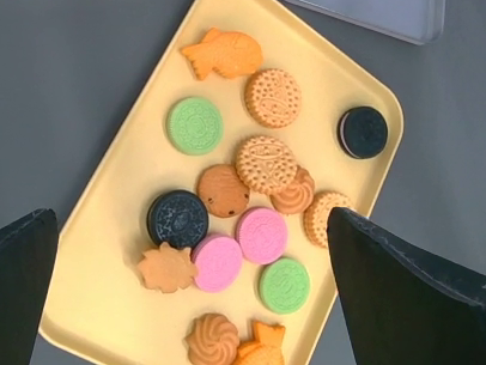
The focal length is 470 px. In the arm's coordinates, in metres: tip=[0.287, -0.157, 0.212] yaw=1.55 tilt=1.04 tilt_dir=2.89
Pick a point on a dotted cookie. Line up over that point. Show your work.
Dotted cookie: at (266, 164)
Going straight down, the gripper lands at: (93, 221)
Offset right in the image ≈ 0.129 m
Offset up in the image ≈ 0.044 m
Image right, in the arm's axes = (cos(yaw), sin(yaw)) = (cos(1.55), sin(1.55)) = (0.021, 1.000)
Image up, in the arm's axes = (-sin(yaw), cos(yaw)) = (-1.000, 0.021)
Move = offset right · image right + offset up · image up = 0.129 · (0.021, 1.000) + 0.044 · (-1.000, 0.021) = (-0.041, 0.130) m
New position = tip + move = (0.287, -0.157) + (-0.041, 0.130) = (0.246, -0.027) m
Distance to move = √((-0.041)² + 0.130²) = 0.136 m
Lined up to begin with (within 0.02 m)? 0.136 ≥ 0.02, so no
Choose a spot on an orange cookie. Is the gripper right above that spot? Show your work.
Orange cookie: at (273, 93)
Going straight down, the gripper lands at: (93, 221)
Offset right in the image ≈ 0.139 m
Offset up in the image ≈ 0.102 m
Image right, in the arm's axes = (cos(yaw), sin(yaw)) = (cos(1.55), sin(1.55)) = (0.021, 1.000)
Image up, in the arm's axes = (-sin(yaw), cos(yaw)) = (-1.000, 0.021)
Move = offset right · image right + offset up · image up = 0.139 · (0.021, 1.000) + 0.102 · (-1.000, 0.021) = (-0.099, 0.141) m
New position = tip + move = (0.287, -0.157) + (-0.099, 0.141) = (0.188, -0.016) m
Distance to move = √((-0.099)² + 0.141²) = 0.172 m
Lined up (within 0.02 m)? 0.172 ≥ 0.02, so no
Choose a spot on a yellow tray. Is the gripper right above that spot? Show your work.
Yellow tray: at (103, 317)
Going straight down, the gripper lands at: (93, 221)
Offset right in the image ≈ 0.009 m
Offset up in the image ≈ -0.067 m
Image right, in the arm's axes = (cos(yaw), sin(yaw)) = (cos(1.55), sin(1.55)) = (0.021, 1.000)
Image up, in the arm's axes = (-sin(yaw), cos(yaw)) = (-1.000, 0.021)
Move = offset right · image right + offset up · image up = 0.009 · (0.021, 1.000) + (-0.067) · (-1.000, 0.021) = (0.067, 0.008) m
New position = tip + move = (0.287, -0.157) + (0.067, 0.008) = (0.354, -0.149) m
Distance to move = √(0.067² + 0.008²) = 0.067 m
Lined up (within 0.02 m)? 0.067 ≥ 0.02, so no
